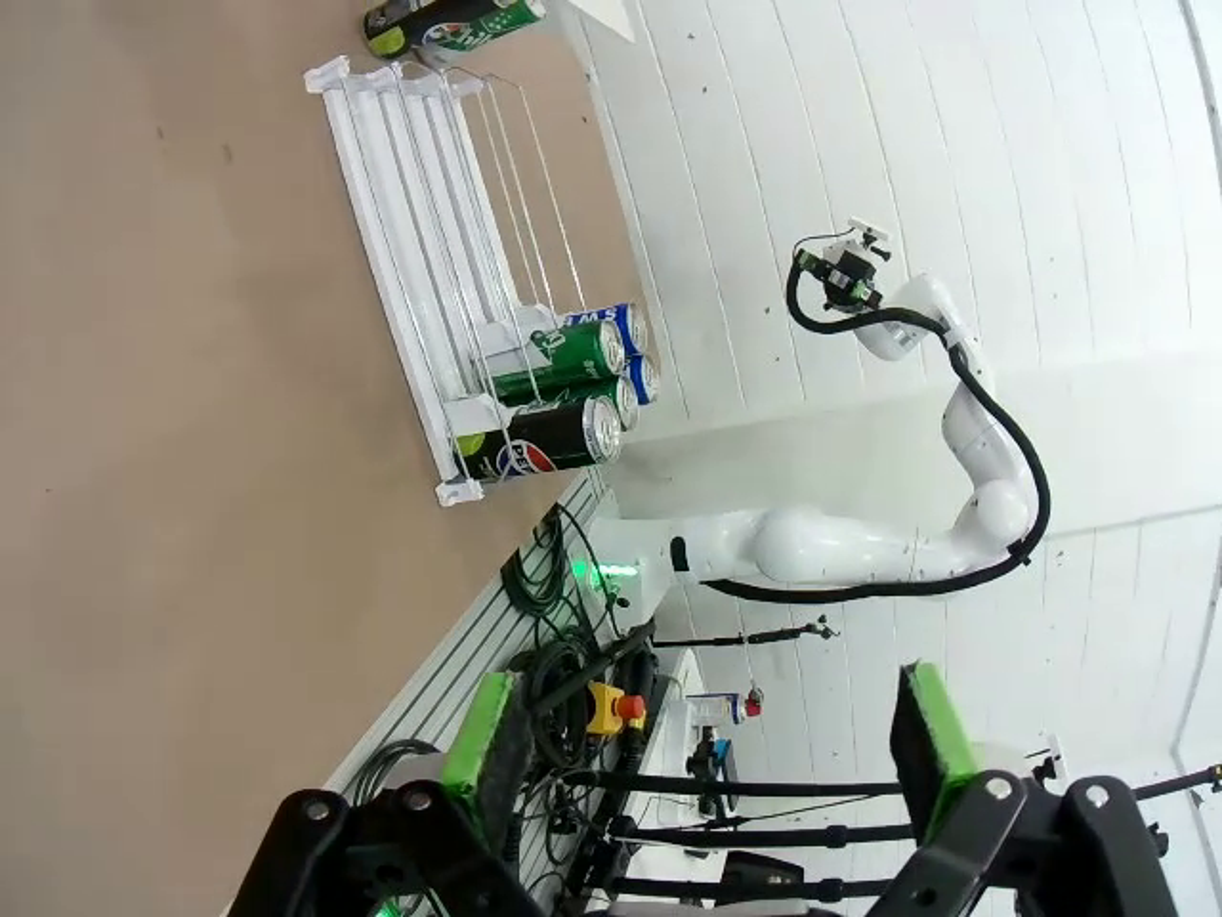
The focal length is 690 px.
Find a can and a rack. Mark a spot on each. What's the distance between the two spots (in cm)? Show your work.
Can: pixel (575, 434), depth ~ 52.7 cm
Rack: pixel (426, 211), depth ~ 58.2 cm
Difference across the image ~ 24.8 cm
Depth difference = 58.2 - 52.7 = 5.5 cm
Distance = sqrt(difference across the image**2 + depth difference**2) = sqrt(24.8**2 + 5.5**2) = 25.4 cm
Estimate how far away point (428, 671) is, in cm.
74.4
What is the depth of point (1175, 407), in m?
1.61
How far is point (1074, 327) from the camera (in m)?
1.65
